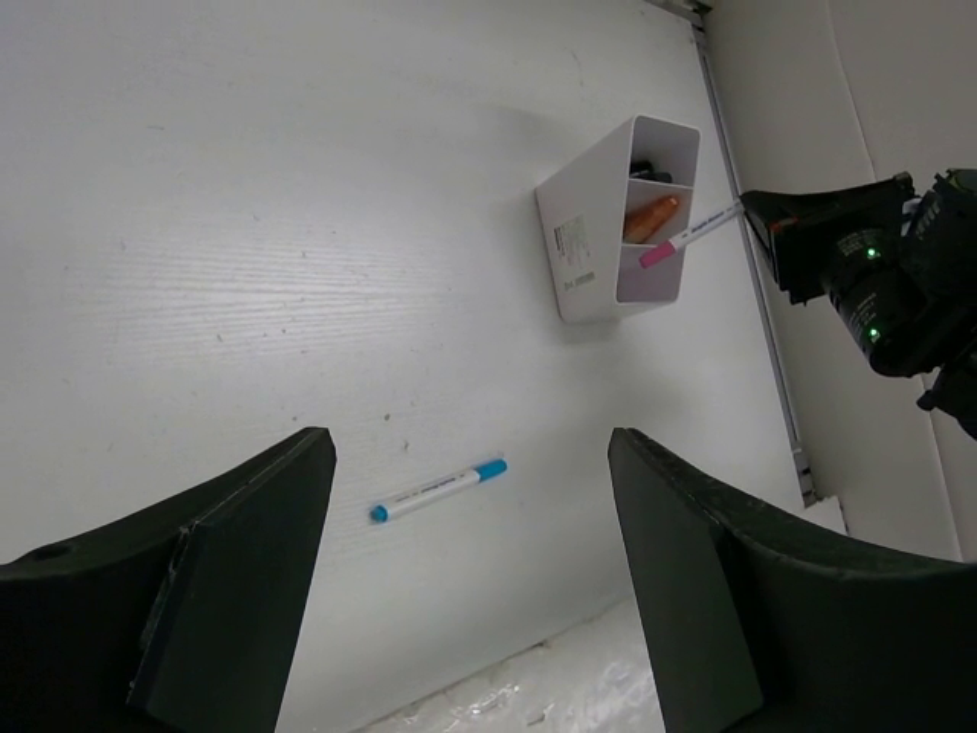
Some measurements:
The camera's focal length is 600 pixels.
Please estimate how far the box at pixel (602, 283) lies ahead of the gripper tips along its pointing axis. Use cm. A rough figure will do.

Approximately 31 cm.

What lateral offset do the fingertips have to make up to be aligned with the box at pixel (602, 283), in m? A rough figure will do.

Right by 0.10 m.

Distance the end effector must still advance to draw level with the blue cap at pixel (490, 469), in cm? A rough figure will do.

Approximately 17 cm.

